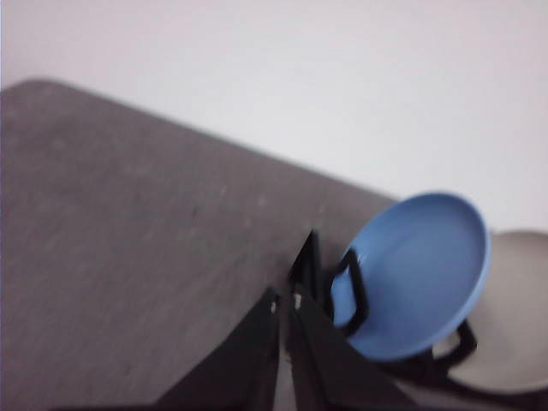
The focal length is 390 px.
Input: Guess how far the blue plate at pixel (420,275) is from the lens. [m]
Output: approximately 0.416 m
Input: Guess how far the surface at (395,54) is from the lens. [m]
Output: approximately 0.671 m
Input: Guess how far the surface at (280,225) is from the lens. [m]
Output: approximately 0.595 m
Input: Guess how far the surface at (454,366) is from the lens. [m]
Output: approximately 0.423 m
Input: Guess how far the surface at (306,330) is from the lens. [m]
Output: approximately 0.095 m
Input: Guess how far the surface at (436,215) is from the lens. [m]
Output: approximately 0.438 m
